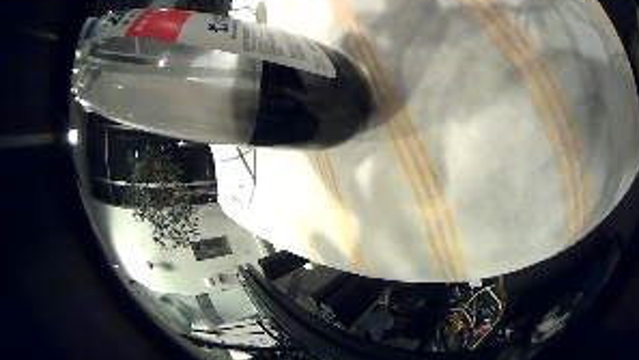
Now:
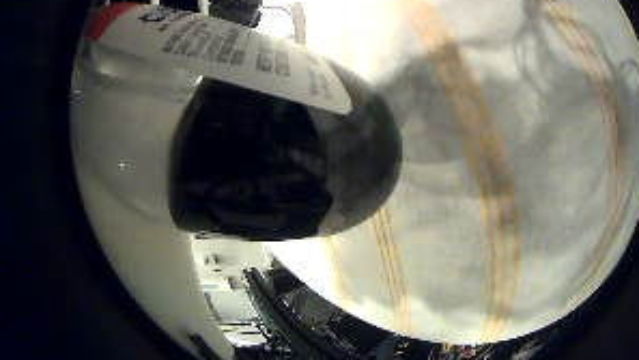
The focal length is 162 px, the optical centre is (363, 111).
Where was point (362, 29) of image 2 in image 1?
[301, 7]
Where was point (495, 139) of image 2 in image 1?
[369, 39]
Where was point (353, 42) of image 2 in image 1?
[296, 17]
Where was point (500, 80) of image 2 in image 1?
[370, 6]
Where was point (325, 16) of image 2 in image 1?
[280, 6]
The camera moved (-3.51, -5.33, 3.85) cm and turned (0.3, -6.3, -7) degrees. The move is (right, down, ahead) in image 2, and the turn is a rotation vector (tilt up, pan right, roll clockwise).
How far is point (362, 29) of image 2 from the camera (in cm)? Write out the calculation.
Match in image 1: (301, 7)
Lens distortion: too large to triangulate
Estimated depth ≈ 11.7 cm
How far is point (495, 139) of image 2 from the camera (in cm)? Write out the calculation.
Match in image 1: (369, 39)
Lens distortion: too large to triangulate
Estimated depth ≈ 5.4 cm
